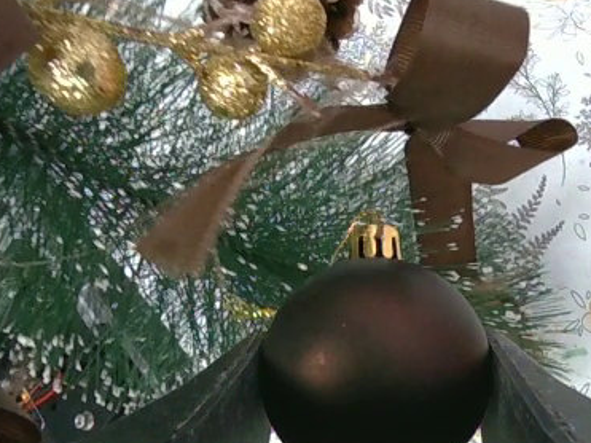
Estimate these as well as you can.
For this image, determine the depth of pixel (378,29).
about 41.7 cm
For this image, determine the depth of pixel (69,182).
about 16.5 cm
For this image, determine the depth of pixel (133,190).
about 17.1 cm
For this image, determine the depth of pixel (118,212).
about 16.8 cm
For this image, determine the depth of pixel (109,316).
about 16.3 cm
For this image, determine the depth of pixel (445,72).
about 11.7 cm
